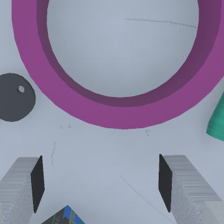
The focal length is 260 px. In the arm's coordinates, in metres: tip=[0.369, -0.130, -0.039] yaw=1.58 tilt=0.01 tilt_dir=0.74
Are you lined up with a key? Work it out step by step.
Key: pixel (5, 101)
Going straight down, the gripper lands at: (99, 153)
Offset right in the picture ≈ -0.050 m
Offset up in the picture ≈ 0.032 m
Picture right, in the arm's axes = (cos(yaw), sin(yaw)) = (cos(1.58), sin(1.58)) = (-0.009, 1.000)
Picture up, in the arm's axes = (-sin(yaw), cos(yaw)) = (-1.000, -0.009)
Move = offset right · picture right + offset up · picture up = -0.050 · (-0.009, 1.000) + 0.032 · (-1.000, -0.009) = (-0.032, -0.050) m
New position = tip + move = (0.369, -0.130) + (-0.032, -0.050) = (0.337, -0.180) m
Length of the move = √((-0.032)² + (-0.050)²) = 0.059 m
Lined up (within 0.02 m)? 0.059 ≥ 0.02, so no
